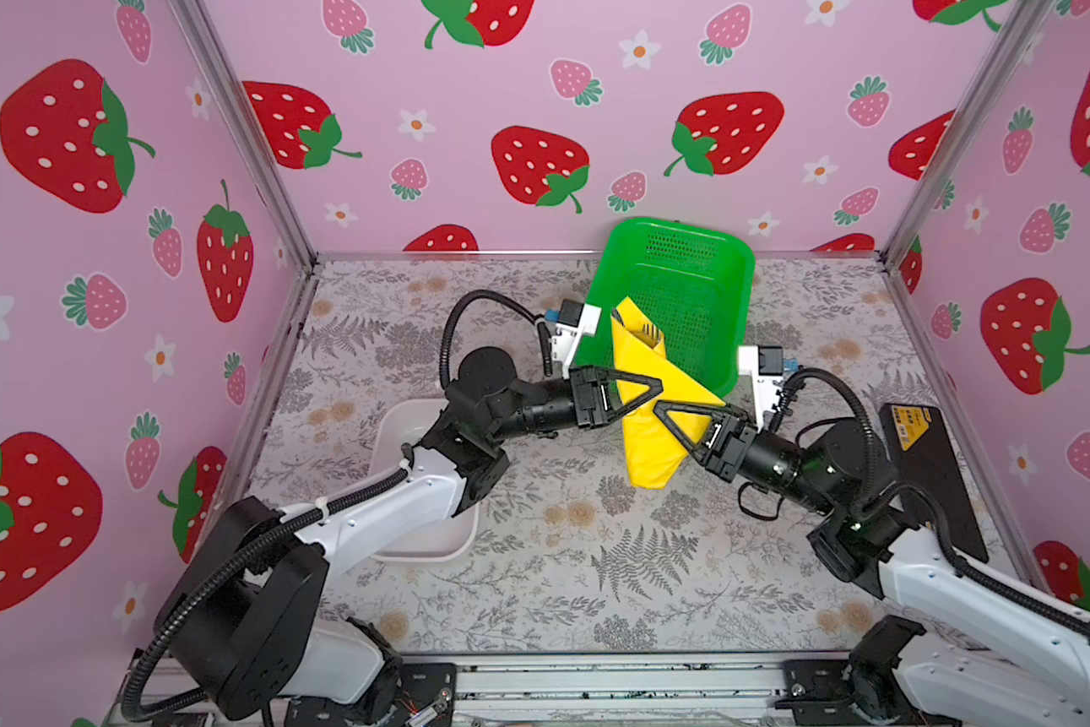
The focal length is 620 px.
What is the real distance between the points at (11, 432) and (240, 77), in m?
0.623
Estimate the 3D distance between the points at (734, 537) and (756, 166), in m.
0.646
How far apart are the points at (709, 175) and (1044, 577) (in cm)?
80.6
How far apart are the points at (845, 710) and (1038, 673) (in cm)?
32.5
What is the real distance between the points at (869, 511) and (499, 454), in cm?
36.9
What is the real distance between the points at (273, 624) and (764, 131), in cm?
99.9
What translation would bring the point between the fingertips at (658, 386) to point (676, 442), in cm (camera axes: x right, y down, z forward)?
1.6, 5.8, -3.1
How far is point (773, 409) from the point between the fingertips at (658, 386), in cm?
12.6
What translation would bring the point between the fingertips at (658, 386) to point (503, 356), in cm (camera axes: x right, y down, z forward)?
-16.6, -3.9, -7.8
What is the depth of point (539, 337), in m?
0.684
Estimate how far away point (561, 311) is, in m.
0.702
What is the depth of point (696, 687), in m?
0.771
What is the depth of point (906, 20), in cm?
92.4
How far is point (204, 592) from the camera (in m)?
0.445
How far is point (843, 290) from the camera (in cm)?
119.1
